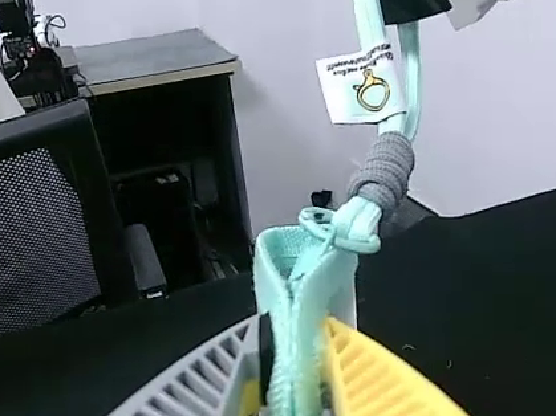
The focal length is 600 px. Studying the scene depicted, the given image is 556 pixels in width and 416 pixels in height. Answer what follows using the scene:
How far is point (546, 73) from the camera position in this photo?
1.067 metres

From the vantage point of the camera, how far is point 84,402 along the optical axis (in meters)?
0.478

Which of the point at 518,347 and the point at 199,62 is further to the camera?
the point at 199,62

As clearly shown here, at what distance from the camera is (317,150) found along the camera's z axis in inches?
72.70

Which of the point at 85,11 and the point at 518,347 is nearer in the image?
the point at 518,347

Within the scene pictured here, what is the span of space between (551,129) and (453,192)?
0.358 meters

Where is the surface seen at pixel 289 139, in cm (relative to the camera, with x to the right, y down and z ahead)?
(3.7, -20.7, 183.7)

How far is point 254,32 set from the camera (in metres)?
1.723

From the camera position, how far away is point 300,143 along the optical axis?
1.842 m

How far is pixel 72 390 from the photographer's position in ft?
1.621

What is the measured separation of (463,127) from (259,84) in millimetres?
671

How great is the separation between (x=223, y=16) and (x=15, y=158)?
1221 mm

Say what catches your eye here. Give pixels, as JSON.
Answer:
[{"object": "grey wrap", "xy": [378, 174]}]

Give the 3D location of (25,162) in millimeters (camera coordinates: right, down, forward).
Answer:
(-247, -45, 610)

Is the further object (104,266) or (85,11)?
(85,11)

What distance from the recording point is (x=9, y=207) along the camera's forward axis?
2.025ft

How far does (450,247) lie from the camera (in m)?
0.641

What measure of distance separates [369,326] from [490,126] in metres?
0.843
